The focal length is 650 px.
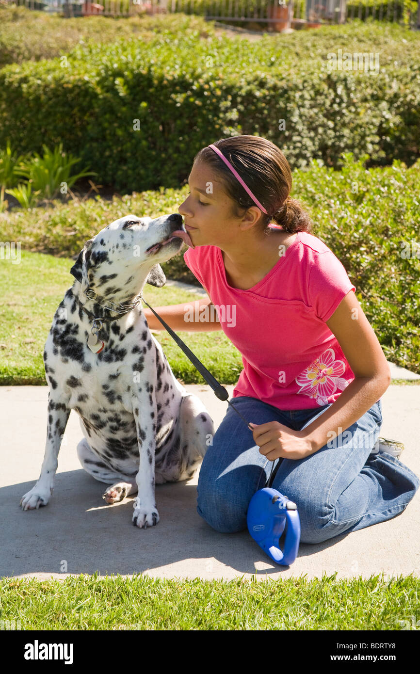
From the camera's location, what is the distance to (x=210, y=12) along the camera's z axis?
22125 mm

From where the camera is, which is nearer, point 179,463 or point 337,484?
point 337,484

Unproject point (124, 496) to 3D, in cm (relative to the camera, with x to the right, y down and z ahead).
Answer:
(-46, 85, 349)

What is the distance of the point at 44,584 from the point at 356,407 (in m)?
1.53

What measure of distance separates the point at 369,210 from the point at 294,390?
3754mm

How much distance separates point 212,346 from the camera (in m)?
5.56

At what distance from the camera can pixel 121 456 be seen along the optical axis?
3.47m

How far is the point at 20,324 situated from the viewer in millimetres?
5852

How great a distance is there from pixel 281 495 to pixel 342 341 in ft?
2.47

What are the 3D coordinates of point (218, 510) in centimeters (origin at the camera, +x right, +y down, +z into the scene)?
(4, 81, 306)

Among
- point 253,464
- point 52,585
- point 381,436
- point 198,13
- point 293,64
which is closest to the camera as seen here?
point 52,585

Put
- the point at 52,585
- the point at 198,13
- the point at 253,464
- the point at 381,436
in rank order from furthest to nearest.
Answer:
1. the point at 198,13
2. the point at 381,436
3. the point at 253,464
4. the point at 52,585

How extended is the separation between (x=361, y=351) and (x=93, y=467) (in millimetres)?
1585

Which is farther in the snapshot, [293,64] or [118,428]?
[293,64]

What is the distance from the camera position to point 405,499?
3.27 meters

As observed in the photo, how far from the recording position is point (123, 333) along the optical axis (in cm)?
320

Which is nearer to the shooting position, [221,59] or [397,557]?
[397,557]

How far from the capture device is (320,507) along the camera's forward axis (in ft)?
9.61

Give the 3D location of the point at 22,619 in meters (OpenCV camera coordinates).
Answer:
(-0.69, 1.04, 2.41)

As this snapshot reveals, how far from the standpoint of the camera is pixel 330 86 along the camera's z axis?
9961 millimetres

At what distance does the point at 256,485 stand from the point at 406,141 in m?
9.66

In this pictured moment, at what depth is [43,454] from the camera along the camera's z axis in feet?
12.8

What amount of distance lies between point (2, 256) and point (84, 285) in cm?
530
